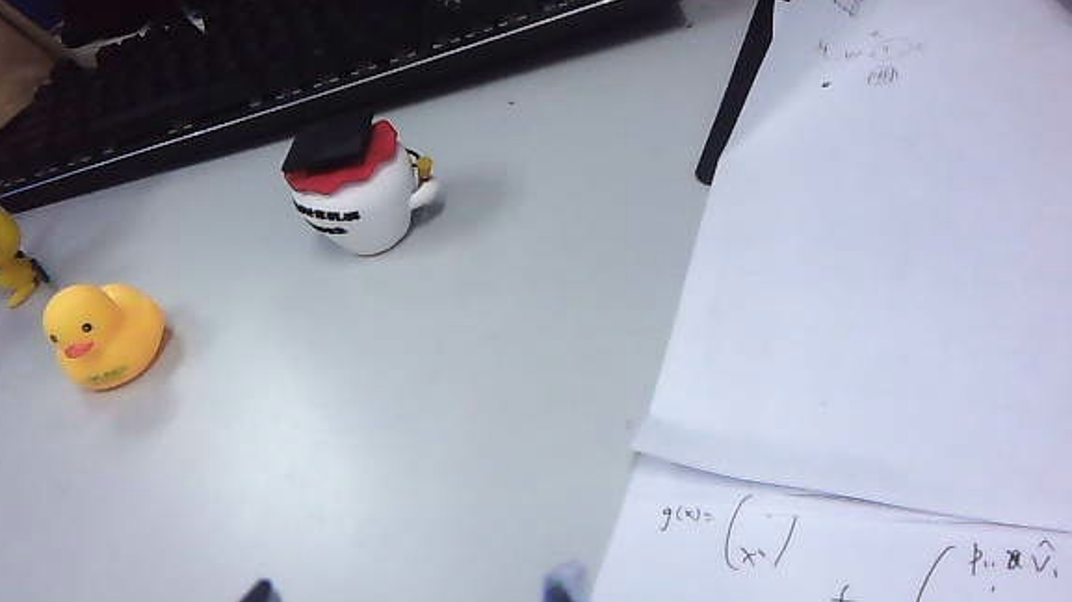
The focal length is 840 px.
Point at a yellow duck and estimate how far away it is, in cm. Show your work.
Position in the image: (103, 335)
Endpoints: (86, 285), (133, 382)
Size in the image = sqrt((133 - 86)^2 + (382 - 285)^2) = 108 px
True size ≈ 4.5 cm
Depth = focal length * true size / size in the image = 840 * 4.5 / 108 = 35.0 cm
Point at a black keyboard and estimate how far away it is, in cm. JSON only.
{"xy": [350, 4], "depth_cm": 51.2}
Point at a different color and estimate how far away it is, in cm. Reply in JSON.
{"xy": [350, 188], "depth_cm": 34.6}
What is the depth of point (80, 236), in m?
0.477
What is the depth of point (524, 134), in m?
0.419
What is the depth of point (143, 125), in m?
0.502
